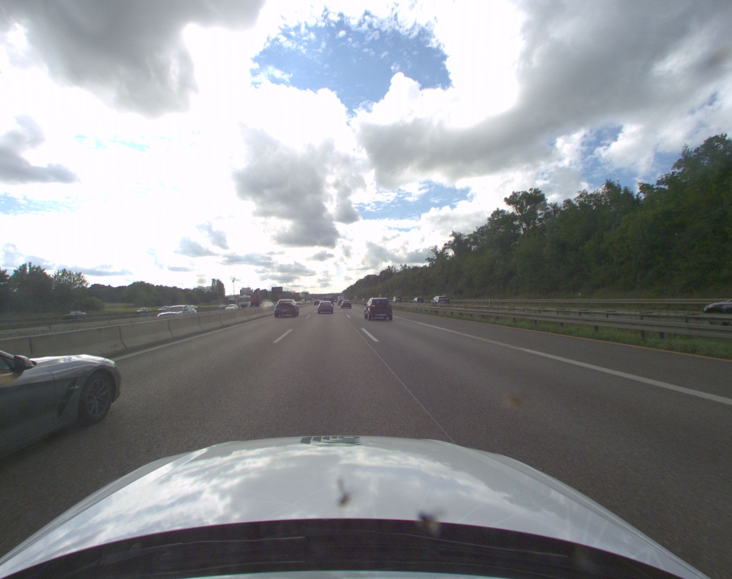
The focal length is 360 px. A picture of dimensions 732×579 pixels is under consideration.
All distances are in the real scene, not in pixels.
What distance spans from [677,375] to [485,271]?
5788cm

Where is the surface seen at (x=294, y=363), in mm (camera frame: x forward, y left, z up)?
(8606, 1791, -1773)

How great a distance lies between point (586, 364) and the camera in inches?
336

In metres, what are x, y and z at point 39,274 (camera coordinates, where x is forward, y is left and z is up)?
(53.80, 53.84, 2.42)

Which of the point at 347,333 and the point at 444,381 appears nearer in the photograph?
the point at 444,381

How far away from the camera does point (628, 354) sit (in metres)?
9.93

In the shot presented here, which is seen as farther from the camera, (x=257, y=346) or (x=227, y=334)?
(x=227, y=334)

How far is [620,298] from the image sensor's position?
3370cm

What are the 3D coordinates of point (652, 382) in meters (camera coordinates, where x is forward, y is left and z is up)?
(6.81, -4.84, -1.59)

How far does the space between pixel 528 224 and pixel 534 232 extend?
21983 millimetres

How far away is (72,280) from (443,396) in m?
77.9

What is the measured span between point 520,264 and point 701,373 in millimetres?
46966

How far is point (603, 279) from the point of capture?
37.6 meters

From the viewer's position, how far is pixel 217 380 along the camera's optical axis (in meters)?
6.71

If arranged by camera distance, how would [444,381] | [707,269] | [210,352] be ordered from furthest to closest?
[707,269] > [210,352] > [444,381]

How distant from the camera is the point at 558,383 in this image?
6.68m

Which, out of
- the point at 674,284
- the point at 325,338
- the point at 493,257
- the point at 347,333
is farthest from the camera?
the point at 493,257

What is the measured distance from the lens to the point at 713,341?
10.4 meters

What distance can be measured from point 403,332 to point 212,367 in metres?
10.2

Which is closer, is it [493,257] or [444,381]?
[444,381]

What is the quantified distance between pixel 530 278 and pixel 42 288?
244 feet

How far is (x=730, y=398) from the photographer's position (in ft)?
19.0

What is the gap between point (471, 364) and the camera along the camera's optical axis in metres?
8.50
